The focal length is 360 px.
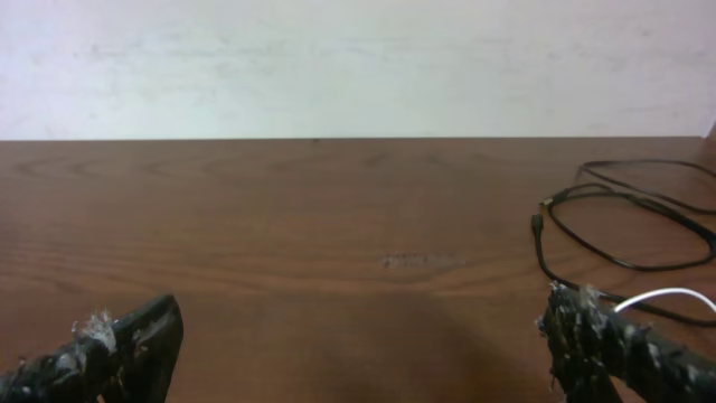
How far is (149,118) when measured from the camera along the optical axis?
0.613 m

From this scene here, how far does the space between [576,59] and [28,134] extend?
923 millimetres

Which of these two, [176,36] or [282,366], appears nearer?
[282,366]

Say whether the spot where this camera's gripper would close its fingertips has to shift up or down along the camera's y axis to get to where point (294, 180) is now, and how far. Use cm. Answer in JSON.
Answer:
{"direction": "up", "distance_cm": 6.1}

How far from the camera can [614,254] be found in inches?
14.26

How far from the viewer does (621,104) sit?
0.578 m

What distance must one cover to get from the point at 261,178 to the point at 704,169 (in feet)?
2.040

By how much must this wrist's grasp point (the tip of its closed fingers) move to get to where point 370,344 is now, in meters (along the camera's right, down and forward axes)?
(0.013, 0.078, 0.187)

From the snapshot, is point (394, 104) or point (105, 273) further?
point (394, 104)

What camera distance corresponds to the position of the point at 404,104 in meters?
0.588

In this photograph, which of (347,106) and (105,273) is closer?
(105,273)

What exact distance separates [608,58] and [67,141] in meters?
0.902

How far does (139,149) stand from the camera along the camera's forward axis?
598mm

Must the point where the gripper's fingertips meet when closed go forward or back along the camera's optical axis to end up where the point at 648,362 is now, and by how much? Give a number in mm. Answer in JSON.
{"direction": "back", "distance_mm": 32}

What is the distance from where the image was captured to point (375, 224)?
0.414 m

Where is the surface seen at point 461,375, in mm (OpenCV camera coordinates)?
(77, 126, 258)

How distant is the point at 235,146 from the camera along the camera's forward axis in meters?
0.604

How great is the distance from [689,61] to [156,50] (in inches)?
31.84

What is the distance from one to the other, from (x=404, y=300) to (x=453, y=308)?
0.138 ft

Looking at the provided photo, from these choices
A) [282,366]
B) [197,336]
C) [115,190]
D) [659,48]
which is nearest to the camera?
[282,366]

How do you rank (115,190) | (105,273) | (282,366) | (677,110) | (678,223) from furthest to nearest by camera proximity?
1. (677,110)
2. (115,190)
3. (678,223)
4. (105,273)
5. (282,366)

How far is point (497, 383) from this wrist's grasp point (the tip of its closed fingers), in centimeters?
21.0

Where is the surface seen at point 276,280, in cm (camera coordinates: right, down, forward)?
(-7.3, 7.6, 34.1)

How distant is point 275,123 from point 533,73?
0.417 m

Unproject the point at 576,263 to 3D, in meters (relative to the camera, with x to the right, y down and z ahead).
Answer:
(0.217, 0.062, 0.352)

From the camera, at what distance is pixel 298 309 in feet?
1.024

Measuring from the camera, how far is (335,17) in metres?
0.524
